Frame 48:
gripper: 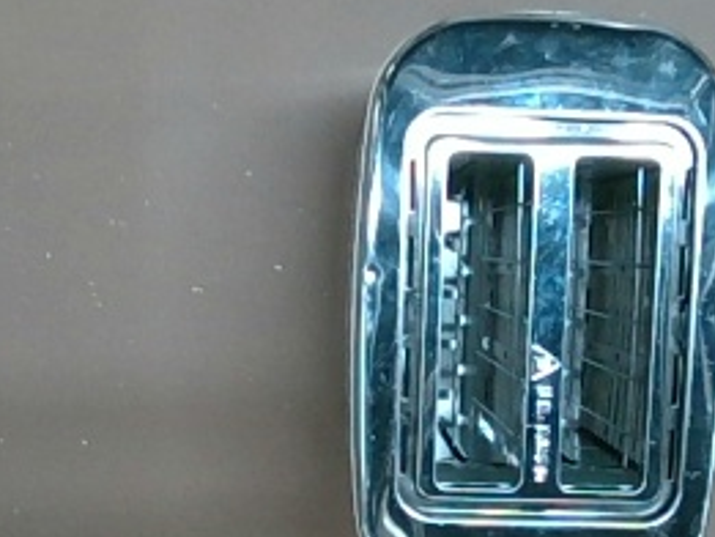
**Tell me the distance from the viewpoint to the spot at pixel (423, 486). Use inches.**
17 in

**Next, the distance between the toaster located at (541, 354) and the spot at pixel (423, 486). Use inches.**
3 in

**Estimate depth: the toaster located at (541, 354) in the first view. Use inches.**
17 in

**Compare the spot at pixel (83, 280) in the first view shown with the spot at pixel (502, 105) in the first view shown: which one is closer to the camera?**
The spot at pixel (502, 105) in the first view shown

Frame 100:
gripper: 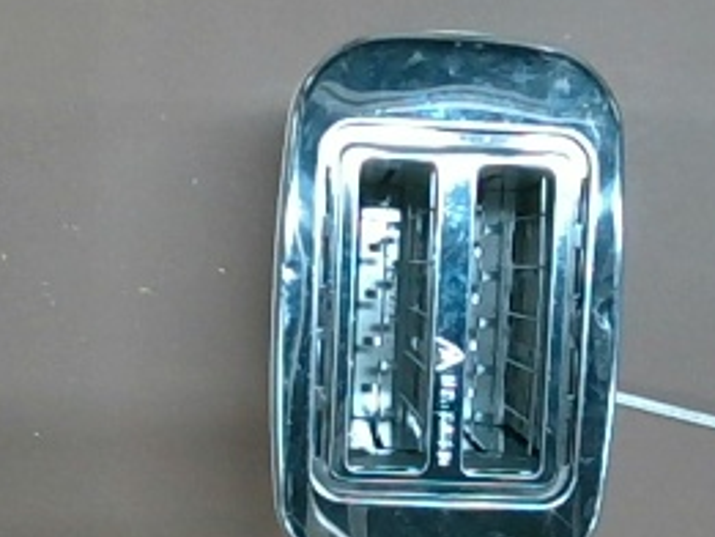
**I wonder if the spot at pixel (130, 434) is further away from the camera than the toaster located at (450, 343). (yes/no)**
Yes

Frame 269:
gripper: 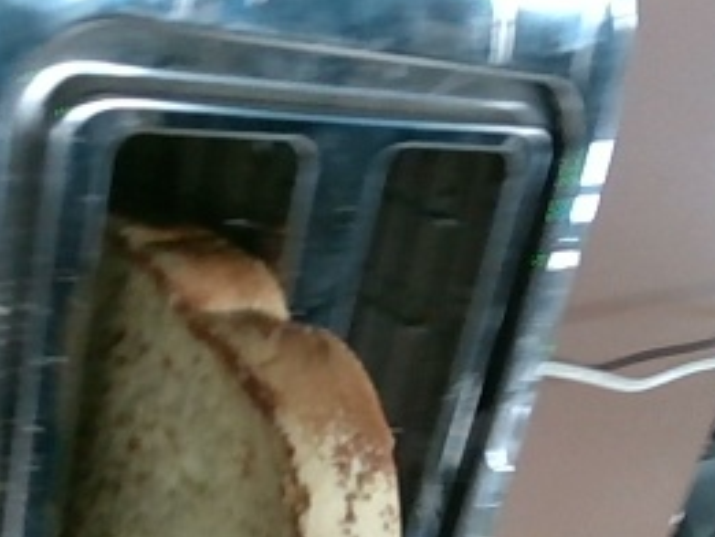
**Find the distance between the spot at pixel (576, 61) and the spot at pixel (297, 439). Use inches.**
4 in

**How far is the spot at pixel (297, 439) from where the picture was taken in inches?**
6 in

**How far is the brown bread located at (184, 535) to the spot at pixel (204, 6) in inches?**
3 in

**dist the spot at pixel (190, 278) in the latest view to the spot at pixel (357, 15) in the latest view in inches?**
2 in

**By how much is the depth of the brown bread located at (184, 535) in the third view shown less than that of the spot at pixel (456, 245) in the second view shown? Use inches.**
12 in

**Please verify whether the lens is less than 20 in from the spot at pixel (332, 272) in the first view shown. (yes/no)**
No

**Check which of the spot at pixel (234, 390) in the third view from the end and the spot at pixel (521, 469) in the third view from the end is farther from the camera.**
The spot at pixel (234, 390) in the third view from the end

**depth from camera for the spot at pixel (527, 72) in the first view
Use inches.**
17 in

